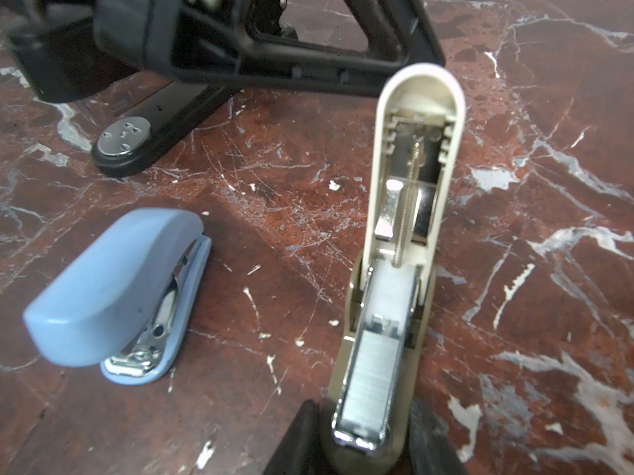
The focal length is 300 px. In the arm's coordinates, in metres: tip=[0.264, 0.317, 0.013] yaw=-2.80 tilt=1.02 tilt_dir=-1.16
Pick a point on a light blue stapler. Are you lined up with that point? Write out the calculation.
Light blue stapler: at (119, 280)
Spot straight below the gripper: (357, 414)
Offset right in the image ≈ -0.072 m
Offset up in the image ≈ 0.035 m
Image right, in the arm's axes = (cos(yaw), sin(yaw)) = (cos(-2.80), sin(-2.80)) = (-0.942, -0.335)
Image up, in the arm's axes = (-sin(yaw), cos(yaw)) = (0.335, -0.942)
Move = offset right × image right + offset up × image up = -0.072 × (-0.942, -0.335) + 0.035 × (0.335, -0.942) = (0.080, -0.009) m
Goal = tip + move = (0.264, 0.317) + (0.080, -0.009) = (0.344, 0.308) m
Length of the move = √(0.080² + (-0.009)²) = 0.081 m
Lined up (within 0.02 m)? 0.081 ≥ 0.02, so no
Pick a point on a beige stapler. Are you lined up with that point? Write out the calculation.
Beige stapler: at (405, 235)
Spot straight below the gripper: (357, 414)
Offset right in the image ≈ 0.018 m
Offset up in the image ≈ 0.042 m
Image right, in the arm's axes = (cos(yaw), sin(yaw)) = (cos(-2.80), sin(-2.80)) = (-0.942, -0.335)
Image up, in the arm's axes = (-sin(yaw), cos(yaw)) = (0.335, -0.942)
Move = offset right × image right + offset up × image up = 0.018 × (-0.942, -0.335) + 0.042 × (0.335, -0.942) = (-0.003, -0.046) m
Goal = tip + move = (0.264, 0.317) + (-0.003, -0.046) = (0.261, 0.271) m
Length of the move = √((-0.003)² + (-0.046)²) = 0.046 m
Lined up (within 0.02 m)? 0.046 ≥ 0.02, so no
